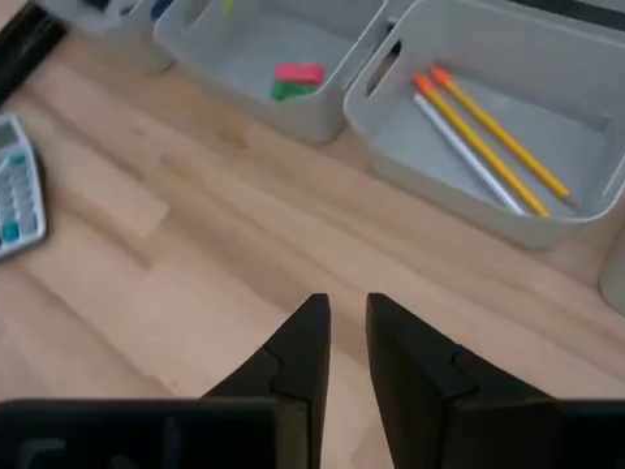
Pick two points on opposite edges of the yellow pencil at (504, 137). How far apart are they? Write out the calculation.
Physical size: about 16.9 cm
Endpoints: (433, 68), (567, 199)
Apparent size = sqrt((567 - 433)^2 + (199 - 68)^2) = 187 px
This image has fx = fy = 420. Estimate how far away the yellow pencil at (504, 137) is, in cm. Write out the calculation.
Distance from the camera = focal length * physical size / apparent size = 420 * 16.9 / 187 = 38.0 cm
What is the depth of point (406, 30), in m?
0.351
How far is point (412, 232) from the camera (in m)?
0.360
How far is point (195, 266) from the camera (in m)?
0.394
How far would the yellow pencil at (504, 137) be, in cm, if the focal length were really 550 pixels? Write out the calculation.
Distance from the camera = focal length * physical size / apparent size = 550 * 16.9 / 187 = 49.7 cm
